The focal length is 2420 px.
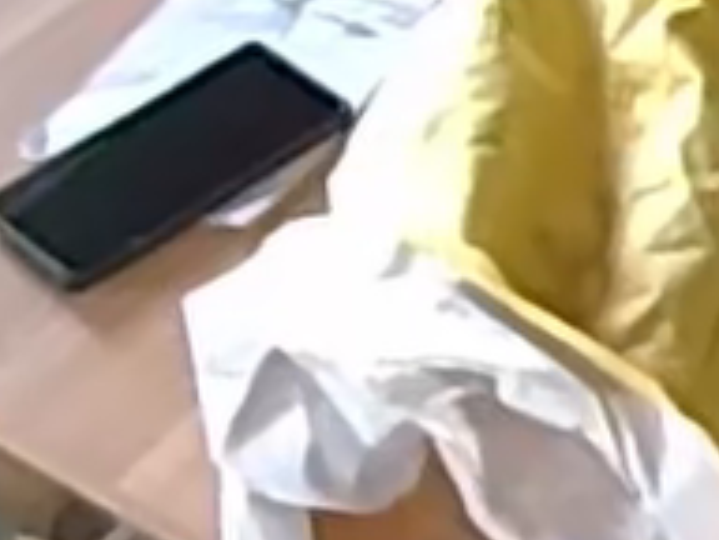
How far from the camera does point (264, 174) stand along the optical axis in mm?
1122

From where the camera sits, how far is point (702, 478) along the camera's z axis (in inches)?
26.85

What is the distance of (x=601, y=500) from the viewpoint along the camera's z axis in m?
0.730

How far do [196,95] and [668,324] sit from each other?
44.3cm

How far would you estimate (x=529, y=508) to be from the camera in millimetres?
726

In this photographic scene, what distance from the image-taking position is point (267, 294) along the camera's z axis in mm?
783

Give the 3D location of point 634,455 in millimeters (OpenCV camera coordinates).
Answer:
(78, 53, 686)

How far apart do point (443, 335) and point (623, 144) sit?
16.1 centimetres

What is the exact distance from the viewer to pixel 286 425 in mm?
758

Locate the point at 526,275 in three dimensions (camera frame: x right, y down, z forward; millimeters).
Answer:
(54, 2, 783)

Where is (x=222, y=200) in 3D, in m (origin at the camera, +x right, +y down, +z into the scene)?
(-0.062, -0.031, 1.102)

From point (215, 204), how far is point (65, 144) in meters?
0.088

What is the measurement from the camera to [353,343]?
704 mm

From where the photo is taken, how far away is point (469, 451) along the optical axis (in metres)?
0.715

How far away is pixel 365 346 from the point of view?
0.699 m
